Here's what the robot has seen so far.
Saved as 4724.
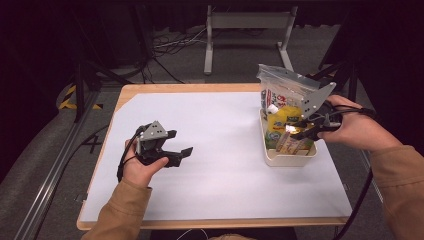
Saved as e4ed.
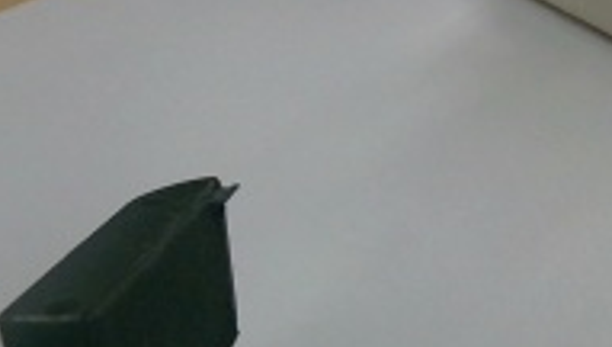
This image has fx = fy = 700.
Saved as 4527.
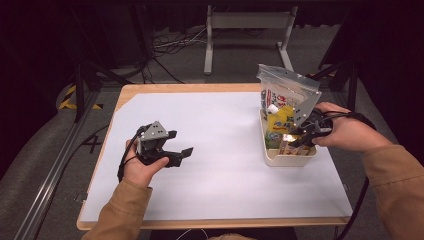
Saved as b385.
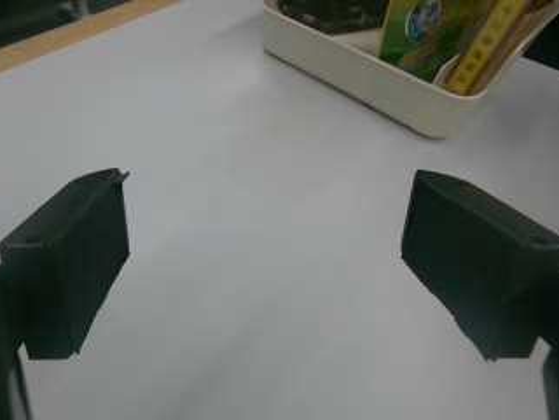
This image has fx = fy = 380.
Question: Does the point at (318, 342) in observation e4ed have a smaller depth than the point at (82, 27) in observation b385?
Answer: Yes

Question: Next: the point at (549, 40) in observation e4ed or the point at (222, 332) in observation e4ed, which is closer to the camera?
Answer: point at (222, 332) in observation e4ed

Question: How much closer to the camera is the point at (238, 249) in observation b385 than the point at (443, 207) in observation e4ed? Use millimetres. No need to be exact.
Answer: 38

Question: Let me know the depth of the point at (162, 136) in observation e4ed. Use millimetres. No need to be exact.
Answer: 331

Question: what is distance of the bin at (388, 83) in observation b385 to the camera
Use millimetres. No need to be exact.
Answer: 333

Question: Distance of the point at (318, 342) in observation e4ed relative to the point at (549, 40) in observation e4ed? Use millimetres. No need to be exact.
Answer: 218

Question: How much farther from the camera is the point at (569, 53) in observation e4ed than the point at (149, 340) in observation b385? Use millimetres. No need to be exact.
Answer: 155

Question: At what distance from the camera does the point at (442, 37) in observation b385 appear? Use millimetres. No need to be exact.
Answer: 334

